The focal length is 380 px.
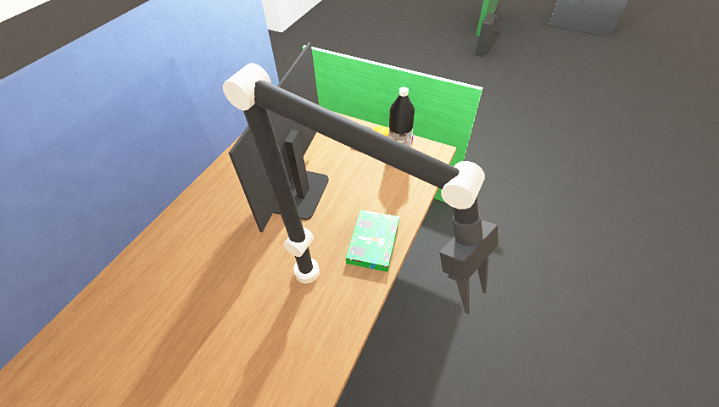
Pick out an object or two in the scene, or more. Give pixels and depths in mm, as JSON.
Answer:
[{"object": "box", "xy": [373, 241], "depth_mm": 1211}, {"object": "bottle", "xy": [402, 118], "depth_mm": 1300}]

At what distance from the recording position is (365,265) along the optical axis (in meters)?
1.182

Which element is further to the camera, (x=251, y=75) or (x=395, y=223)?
(x=395, y=223)

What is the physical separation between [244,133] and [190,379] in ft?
2.166

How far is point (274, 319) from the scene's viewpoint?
1.092 meters

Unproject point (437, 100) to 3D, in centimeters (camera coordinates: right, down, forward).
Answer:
(35.8, -47.0, 172.0)

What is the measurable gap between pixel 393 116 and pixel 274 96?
72.0 cm

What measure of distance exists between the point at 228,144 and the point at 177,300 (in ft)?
2.242

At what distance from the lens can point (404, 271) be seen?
1.913 meters

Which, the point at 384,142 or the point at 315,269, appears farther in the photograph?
the point at 315,269

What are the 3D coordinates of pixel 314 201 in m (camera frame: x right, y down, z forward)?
(-0.163, -0.008, 1.356)

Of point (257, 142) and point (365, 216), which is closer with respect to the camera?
point (257, 142)

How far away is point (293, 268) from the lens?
1161mm

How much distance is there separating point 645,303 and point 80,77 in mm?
2355

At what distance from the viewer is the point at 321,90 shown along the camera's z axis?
1.995 metres

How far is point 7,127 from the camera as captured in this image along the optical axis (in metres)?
0.853

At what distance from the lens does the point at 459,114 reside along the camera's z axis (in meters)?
1.722

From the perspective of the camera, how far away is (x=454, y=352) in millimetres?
1657
